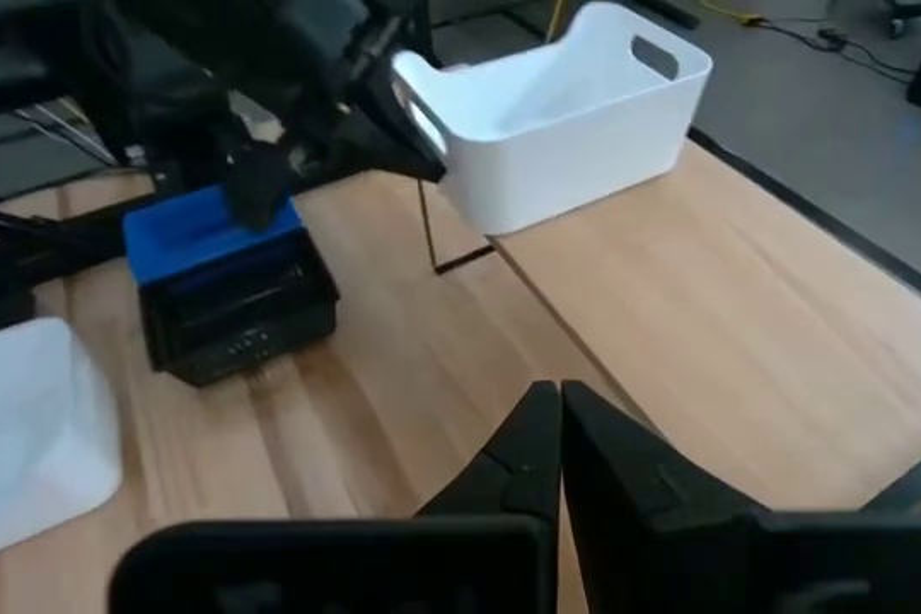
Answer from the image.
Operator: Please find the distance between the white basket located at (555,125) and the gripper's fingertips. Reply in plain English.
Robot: From the end effector fingertips to the white basket located at (555,125) it is 27.0 cm.
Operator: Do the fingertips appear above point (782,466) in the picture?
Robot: Yes.
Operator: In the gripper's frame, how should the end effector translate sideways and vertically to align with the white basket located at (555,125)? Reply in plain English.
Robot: In the end effector's frame, pointing the fingers straight at the white basket located at (555,125) calls for a shift of 1.4 cm right and 4.1 cm up.
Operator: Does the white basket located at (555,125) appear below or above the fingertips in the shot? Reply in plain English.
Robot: In the shot, the white basket located at (555,125) is above the fingertips.
